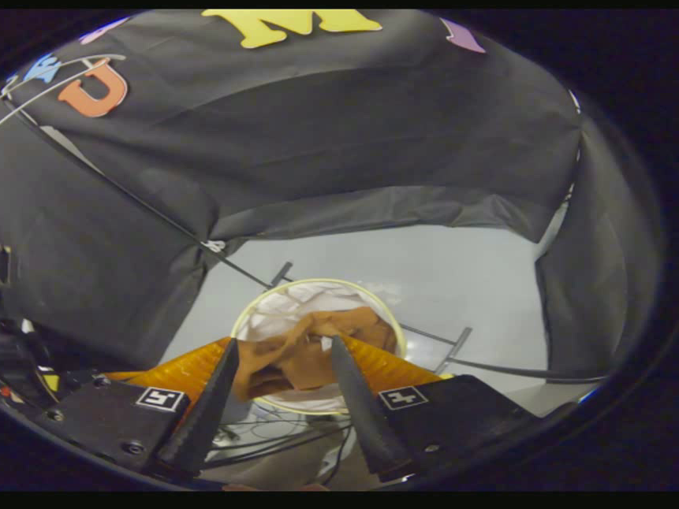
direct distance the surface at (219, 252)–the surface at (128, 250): 0.503 metres
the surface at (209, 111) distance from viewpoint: 0.514 metres
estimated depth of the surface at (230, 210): 1.034 metres
